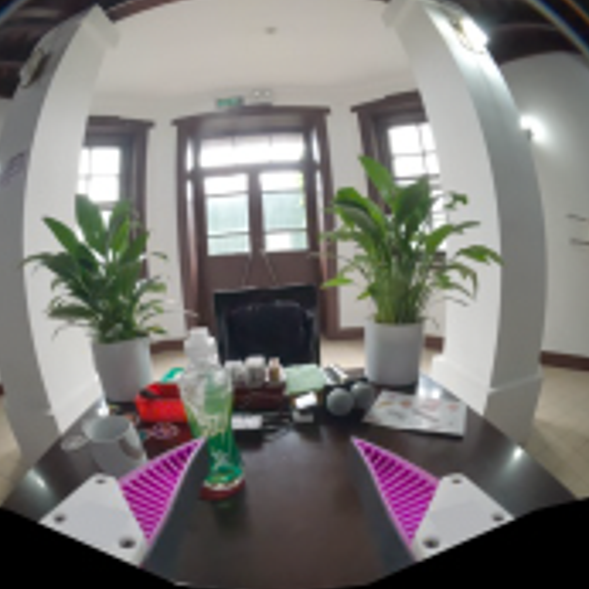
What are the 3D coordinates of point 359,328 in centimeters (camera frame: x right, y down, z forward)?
(81.3, 41.3, 365.2)

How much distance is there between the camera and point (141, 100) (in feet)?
9.034

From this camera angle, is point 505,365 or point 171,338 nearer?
point 505,365

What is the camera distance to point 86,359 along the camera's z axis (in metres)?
1.337

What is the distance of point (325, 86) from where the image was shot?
3.057 m

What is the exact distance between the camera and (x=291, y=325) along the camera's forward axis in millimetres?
1107

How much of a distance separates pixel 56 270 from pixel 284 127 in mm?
3746

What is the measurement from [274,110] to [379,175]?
10.162 feet

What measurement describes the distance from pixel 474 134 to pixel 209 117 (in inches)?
120.39

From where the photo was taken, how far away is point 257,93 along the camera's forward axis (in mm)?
3031

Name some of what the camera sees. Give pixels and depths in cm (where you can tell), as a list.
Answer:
- dark doorway (260,226): 367.7 cm
- clear glass (219,440)
- dark table (284,532): 27.3 cm
- clear bottle (202,365)

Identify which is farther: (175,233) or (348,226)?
(175,233)

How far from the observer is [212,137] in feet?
11.354

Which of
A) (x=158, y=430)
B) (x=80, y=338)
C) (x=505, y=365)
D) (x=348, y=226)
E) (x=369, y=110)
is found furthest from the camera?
(x=369, y=110)

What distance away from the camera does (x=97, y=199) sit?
2874 millimetres

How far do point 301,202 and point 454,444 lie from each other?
357.4 cm

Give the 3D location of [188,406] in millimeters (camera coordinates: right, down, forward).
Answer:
(-135, 143, 345)

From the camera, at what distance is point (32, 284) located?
0.929m
